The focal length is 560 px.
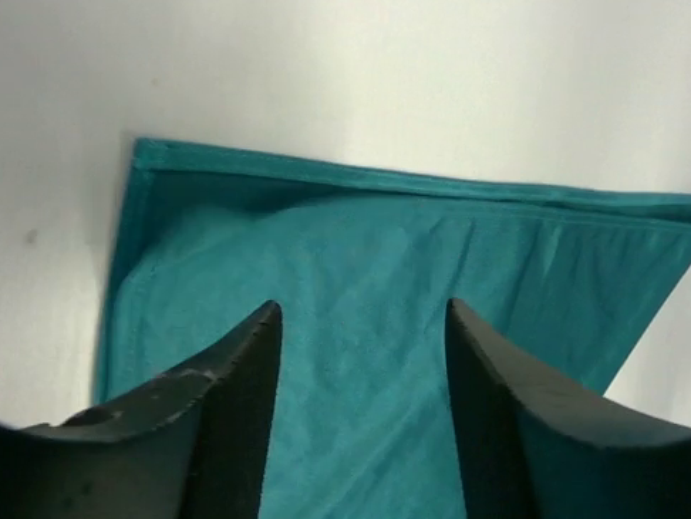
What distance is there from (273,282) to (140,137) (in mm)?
73

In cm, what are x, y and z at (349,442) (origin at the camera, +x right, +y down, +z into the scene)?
(0.2, 8.6, 26.4)

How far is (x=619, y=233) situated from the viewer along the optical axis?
37.3 centimetres

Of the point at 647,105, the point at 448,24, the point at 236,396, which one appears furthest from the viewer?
the point at 647,105

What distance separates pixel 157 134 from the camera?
175 millimetres

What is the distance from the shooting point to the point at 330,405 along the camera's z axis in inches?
9.89

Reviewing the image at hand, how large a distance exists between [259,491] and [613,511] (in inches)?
3.35

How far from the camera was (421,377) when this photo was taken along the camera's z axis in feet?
0.931

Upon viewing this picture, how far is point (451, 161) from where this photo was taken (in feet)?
0.845

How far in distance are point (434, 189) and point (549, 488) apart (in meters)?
0.202

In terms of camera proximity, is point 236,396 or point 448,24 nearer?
point 236,396

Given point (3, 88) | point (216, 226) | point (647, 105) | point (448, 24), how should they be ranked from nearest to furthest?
point (3, 88) → point (216, 226) → point (448, 24) → point (647, 105)

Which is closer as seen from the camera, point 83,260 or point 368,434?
point 83,260

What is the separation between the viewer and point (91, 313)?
17.7 centimetres

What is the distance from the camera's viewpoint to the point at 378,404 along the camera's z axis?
0.270 m

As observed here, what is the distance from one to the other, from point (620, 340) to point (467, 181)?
23.0 cm

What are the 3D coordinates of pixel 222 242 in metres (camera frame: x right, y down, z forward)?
(-0.043, -0.006, 0.197)

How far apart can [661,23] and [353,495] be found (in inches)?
13.41

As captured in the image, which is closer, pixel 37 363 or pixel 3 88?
pixel 3 88

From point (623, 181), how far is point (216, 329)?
29.0 cm

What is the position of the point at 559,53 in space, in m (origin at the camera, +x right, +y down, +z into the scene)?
(0.114, -0.109, 0.286)

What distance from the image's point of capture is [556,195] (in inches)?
12.43

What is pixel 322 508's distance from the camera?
26.4cm
